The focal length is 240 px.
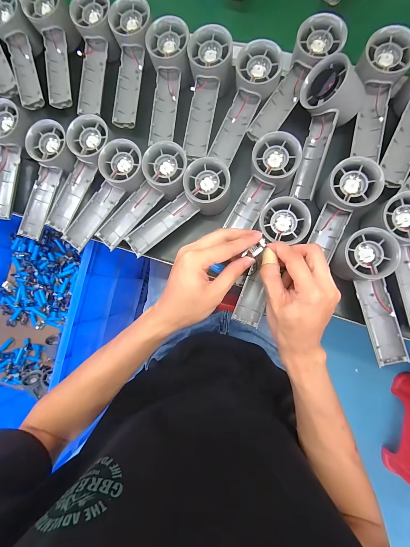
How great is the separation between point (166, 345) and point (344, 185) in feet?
1.36

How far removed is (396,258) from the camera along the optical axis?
0.885ft

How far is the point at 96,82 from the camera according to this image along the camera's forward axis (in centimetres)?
35.6

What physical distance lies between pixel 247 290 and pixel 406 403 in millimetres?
964

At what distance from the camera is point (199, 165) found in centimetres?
30.2

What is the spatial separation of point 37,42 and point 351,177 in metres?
0.49

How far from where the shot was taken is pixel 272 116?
0.33 m

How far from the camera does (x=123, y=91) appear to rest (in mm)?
350

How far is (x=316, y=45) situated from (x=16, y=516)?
0.55 meters

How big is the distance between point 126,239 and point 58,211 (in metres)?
0.11

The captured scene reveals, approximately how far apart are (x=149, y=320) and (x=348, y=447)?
28.1cm

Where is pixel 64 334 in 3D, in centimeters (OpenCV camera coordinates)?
(-26.6, 11.5, 46.0)

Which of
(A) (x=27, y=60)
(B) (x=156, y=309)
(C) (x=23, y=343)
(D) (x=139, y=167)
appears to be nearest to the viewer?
(B) (x=156, y=309)

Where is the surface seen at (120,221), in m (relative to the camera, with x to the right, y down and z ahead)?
(-0.118, -0.073, 0.340)

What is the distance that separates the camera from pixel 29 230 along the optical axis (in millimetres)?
349

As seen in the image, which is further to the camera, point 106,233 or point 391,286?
point 106,233

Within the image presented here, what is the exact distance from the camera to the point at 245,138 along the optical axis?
12.76 inches

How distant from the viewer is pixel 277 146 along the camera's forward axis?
0.29m

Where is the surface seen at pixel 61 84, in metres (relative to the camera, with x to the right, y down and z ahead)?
(-0.214, -0.281, 0.363)

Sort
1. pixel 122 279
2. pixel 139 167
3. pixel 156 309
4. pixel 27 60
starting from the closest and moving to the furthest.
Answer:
pixel 156 309 < pixel 139 167 < pixel 27 60 < pixel 122 279

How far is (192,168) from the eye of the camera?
30.0 centimetres

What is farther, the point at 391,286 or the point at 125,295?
the point at 125,295

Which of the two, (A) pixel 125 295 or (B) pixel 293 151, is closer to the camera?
(B) pixel 293 151
